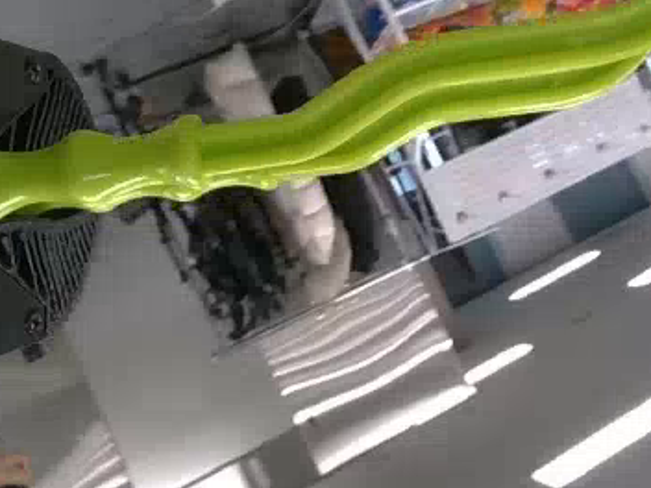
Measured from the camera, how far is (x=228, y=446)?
17.504 feet

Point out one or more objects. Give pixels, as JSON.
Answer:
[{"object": "green handle", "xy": [294, 141]}]

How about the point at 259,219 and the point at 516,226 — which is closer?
the point at 259,219

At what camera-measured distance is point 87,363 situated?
5189mm

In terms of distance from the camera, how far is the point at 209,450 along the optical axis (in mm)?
5312

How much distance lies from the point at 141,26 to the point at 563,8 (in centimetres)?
212.5

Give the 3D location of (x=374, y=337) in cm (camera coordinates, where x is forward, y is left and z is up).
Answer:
(411.4, -27.8, -51.9)

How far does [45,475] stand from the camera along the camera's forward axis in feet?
12.514

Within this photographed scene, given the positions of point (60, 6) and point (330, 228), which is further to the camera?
point (330, 228)

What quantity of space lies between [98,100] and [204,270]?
120.6 cm

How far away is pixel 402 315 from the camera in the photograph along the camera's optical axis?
4.145m

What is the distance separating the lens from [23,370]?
384.1 cm

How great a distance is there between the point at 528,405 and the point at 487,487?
1.012 metres

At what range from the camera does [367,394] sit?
4.119 m

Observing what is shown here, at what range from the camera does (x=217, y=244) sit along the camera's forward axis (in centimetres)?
348.6

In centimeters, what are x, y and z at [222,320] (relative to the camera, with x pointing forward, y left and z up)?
(364.8, 50.4, -37.5)

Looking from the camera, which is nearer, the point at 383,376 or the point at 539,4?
the point at 539,4

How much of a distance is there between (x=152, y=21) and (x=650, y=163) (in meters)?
8.135
